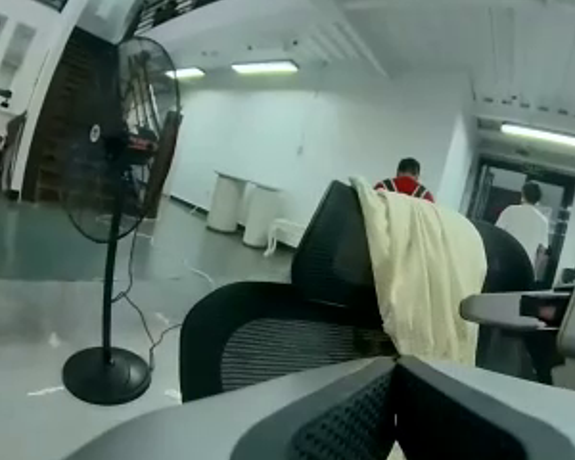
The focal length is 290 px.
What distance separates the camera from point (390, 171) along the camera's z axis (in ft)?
9.67

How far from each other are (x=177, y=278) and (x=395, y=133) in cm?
254.3

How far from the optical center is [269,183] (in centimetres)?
401.9

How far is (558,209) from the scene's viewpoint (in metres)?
3.32

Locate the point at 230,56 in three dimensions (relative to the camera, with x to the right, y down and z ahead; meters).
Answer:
(-1.029, -2.652, 4.305)

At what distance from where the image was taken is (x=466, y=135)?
299.6 centimetres

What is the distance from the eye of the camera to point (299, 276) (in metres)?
0.30

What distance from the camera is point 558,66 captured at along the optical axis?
5.254ft

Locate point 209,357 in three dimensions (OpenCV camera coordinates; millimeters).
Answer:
(-81, 124, 291)

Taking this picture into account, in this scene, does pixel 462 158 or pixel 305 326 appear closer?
pixel 305 326

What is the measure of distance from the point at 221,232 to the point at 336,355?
3910 mm

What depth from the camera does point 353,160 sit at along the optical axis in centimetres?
323.6

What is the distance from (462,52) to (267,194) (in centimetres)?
268.8

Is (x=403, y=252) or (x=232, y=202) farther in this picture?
(x=232, y=202)

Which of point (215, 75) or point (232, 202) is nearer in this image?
point (232, 202)

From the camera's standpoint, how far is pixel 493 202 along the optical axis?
4097 mm

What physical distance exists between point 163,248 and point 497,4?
349.7 cm

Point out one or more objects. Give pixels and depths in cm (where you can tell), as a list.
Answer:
- garment (426, 275): 29.8 cm
- fan (138, 119)
